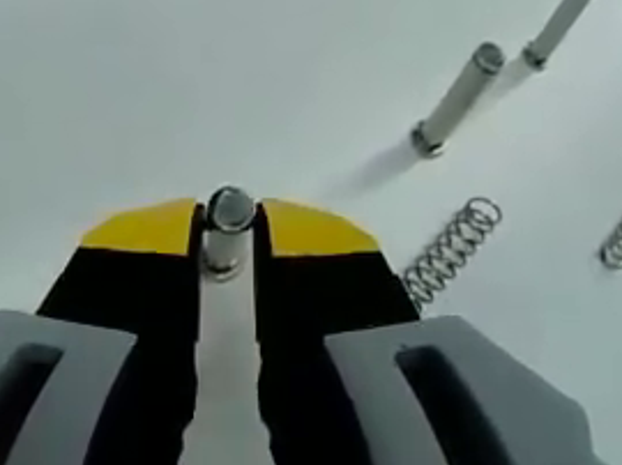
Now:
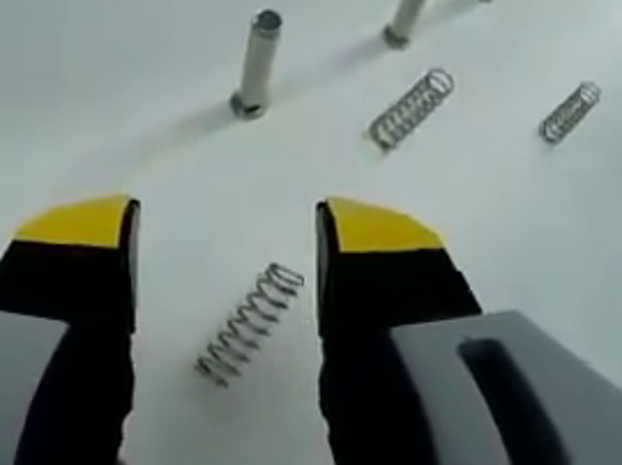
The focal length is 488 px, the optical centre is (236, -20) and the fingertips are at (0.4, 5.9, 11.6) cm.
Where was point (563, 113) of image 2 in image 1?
out of view
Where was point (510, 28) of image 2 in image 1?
[568, 109]
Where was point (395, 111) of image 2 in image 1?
[433, 252]
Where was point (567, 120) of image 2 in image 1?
out of view
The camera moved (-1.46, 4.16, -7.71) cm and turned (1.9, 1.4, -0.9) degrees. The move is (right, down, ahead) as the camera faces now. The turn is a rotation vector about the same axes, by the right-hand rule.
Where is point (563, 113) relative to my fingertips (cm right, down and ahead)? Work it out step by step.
Match in image 1: out of view, so can't triangulate
Depth by eye: about 21.6 cm
Right of the camera: about 17.8 cm
Down from the camera: about 7.3 cm
Offset = (right, down, depth) - fingertips = (17.8, 7.3, 21.6) - (0.4, 5.9, 11.6) = (17.4, 1.4, 10.0) cm
Between the fingers? no
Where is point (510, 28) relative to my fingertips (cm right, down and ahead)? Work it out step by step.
Match in image 1: (568, 109)
Lens distortion: too large to triangulate
Depth by eye: about 27.3 cm
Right of the camera: about 17.3 cm
Down from the camera: about 3.0 cm
Offset = (right, down, depth) - fingertips = (17.3, 3.0, 27.3) - (0.4, 5.9, 11.6) = (16.9, -2.9, 15.7) cm
Between the fingers? no
